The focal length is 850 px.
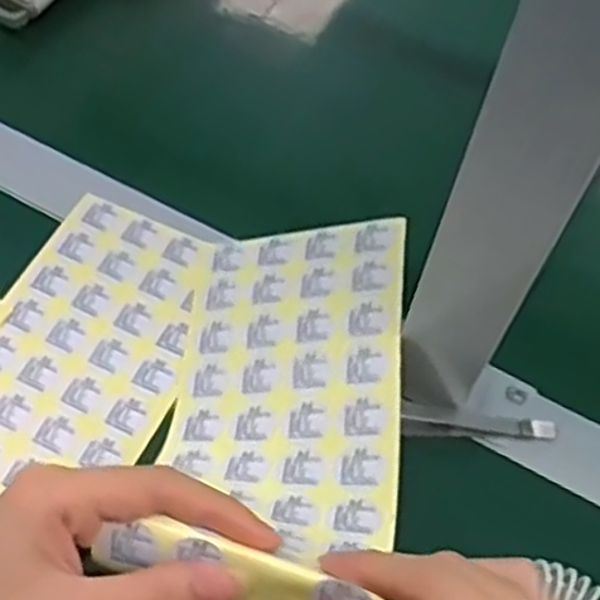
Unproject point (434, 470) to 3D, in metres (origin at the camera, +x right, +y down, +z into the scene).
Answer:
(0.066, 0.086, 0.426)

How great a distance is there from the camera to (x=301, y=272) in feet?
1.447

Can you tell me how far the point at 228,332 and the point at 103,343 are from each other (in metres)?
0.065

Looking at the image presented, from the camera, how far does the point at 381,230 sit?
443 millimetres

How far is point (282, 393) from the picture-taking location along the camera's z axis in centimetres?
40.3

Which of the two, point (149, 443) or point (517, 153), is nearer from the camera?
point (517, 153)

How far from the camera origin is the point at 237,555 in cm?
29.2

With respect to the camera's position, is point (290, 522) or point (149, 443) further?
point (149, 443)

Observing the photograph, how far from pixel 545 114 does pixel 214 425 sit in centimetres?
20.4

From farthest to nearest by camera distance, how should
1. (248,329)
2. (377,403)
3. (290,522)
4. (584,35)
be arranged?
(248,329) > (377,403) > (290,522) > (584,35)

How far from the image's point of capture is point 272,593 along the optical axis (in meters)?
0.292

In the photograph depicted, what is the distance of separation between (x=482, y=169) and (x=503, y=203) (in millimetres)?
15

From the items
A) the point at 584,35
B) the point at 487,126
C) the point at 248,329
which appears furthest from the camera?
the point at 248,329

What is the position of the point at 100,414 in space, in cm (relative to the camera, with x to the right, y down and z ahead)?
(-9.9, 5.7, 41.0)

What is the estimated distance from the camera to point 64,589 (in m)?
0.277

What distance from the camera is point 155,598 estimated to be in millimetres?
281

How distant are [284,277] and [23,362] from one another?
0.461 feet

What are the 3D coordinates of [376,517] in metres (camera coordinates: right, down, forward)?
(0.031, 0.090, 0.349)

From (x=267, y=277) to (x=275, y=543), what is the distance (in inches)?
7.01

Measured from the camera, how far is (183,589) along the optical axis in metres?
0.285

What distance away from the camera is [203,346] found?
16.99 inches

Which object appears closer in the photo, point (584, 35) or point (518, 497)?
point (584, 35)

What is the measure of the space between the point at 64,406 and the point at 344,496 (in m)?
0.148
